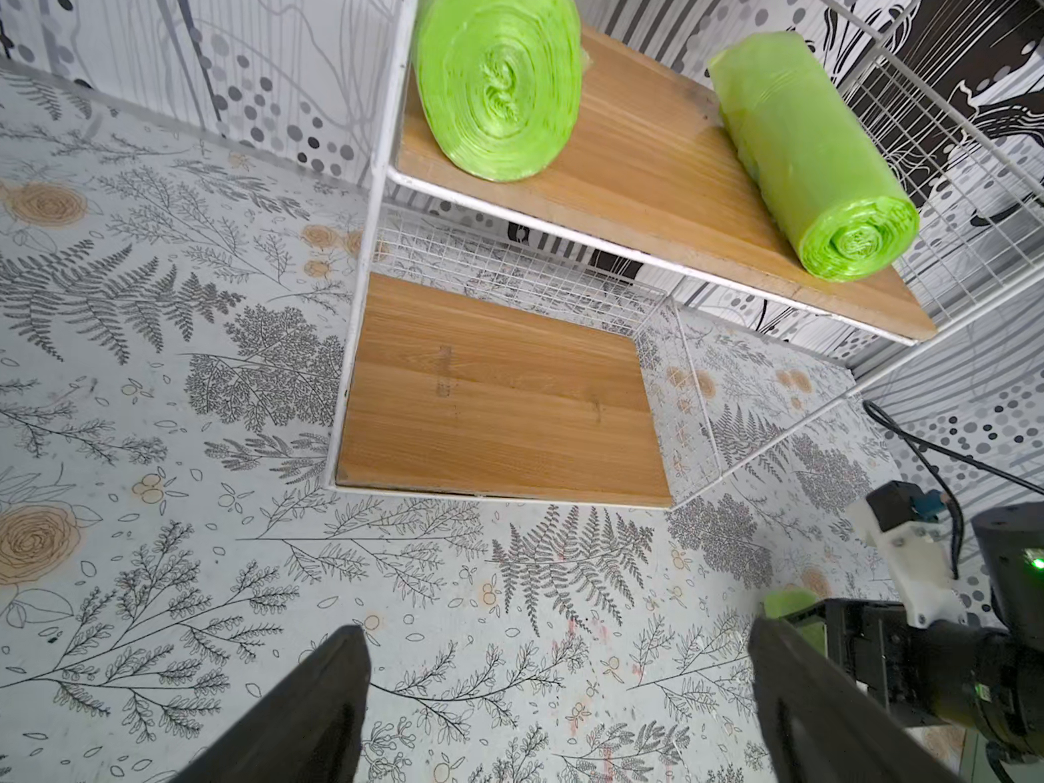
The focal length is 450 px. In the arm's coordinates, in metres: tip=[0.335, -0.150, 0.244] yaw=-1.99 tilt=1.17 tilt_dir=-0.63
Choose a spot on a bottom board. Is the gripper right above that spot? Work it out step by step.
Bottom board: at (496, 401)
Going straight down, the gripper lands at: (376, 711)
Error right in the image ≈ 0.050 m
Error up in the image ≈ 0.212 m
Image right, in the arm's axes = (cos(yaw), sin(yaw)) = (cos(-1.99), sin(-1.99)) = (-0.407, -0.913)
Image up, in the arm's axes = (-sin(yaw), cos(yaw)) = (0.913, -0.407)
Move = error right × image right + error up × image up = 0.050 × (-0.407, -0.913) + 0.212 × (0.913, -0.407) = (0.173, -0.132) m
Target = tip + move = (0.335, -0.150) + (0.173, -0.132) = (0.508, -0.282) m
Distance to move = √(0.173² + (-0.132)²) = 0.218 m
Lined up (within 0.02 m)? 0.218 ≥ 0.02, so no
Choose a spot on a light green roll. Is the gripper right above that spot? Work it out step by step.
Light green roll: at (842, 209)
Going straight down, the gripper lands at: (376, 711)
Error right in the image ≈ 0.109 m
Error up in the image ≈ 0.153 m
Image right, in the arm's axes = (cos(yaw), sin(yaw)) = (cos(-1.99), sin(-1.99)) = (-0.407, -0.913)
Image up, in the arm's axes = (-sin(yaw), cos(yaw)) = (0.913, -0.407)
Move = error right × image right + error up × image up = 0.109 × (-0.407, -0.913) + 0.153 × (0.913, -0.407) = (0.095, -0.162) m
Target = tip + move = (0.335, -0.150) + (0.095, -0.162) = (0.430, -0.312) m
Distance to move = √(0.095² + (-0.162)²) = 0.188 m
Lined up (within 0.02 m)? 0.188 ≥ 0.02, so no
